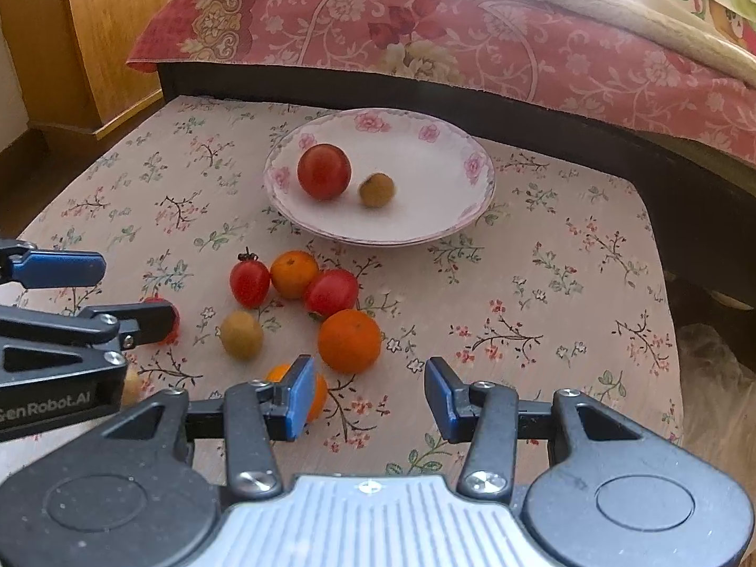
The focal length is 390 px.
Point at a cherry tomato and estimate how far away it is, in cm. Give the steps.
Pixel: (249, 275)
Opposite edges: (234, 265), (265, 297)
Size in the image = √((265 - 234)² + (297 - 265)²) = 45 px
Actual size ≈ 2.8 cm
Distance = focal length × actual size / size in the image = 390 × 2.8 / 45 = 24.3 cm
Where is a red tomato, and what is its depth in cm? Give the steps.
Pixel: (323, 168)
Opposite edges: (305, 191), (343, 152)
Size in the image = √((343 - 305)² + (191 - 152)²) = 54 px
Actual size ≈ 4.1 cm
Distance = focal length × actual size / size in the image = 390 × 4.1 / 54 = 29.6 cm
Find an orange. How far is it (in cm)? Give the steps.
Pixel: (349, 335)
Opposite edges: (349, 309), (349, 373)
Size in the image = 373 - 309 = 64 px
Actual size ≈ 3.6 cm
Distance = focal length × actual size / size in the image = 390 × 3.6 / 64 = 21.9 cm
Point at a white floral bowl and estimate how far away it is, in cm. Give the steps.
Pixel: (443, 173)
Opposite edges: (264, 177), (495, 177)
Size in the image = 495 - 264 = 231 px
Actual size ≈ 17.6 cm
Distance = focal length × actual size / size in the image = 390 × 17.6 / 231 = 29.7 cm
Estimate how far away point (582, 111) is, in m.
0.316
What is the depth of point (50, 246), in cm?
27.4
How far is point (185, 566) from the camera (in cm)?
3.6
